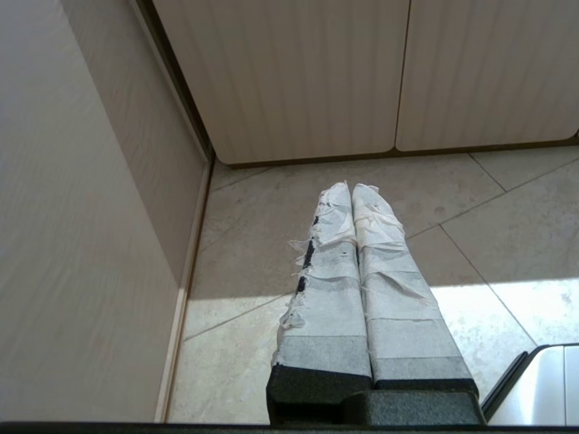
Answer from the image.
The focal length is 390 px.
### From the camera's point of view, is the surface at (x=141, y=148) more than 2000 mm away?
No

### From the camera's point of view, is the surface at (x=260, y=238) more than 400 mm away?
Yes

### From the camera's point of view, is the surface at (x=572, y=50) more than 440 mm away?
Yes

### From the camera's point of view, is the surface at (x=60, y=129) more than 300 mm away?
Yes

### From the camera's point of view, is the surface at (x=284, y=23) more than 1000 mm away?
No

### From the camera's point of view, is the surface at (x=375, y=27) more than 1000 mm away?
No

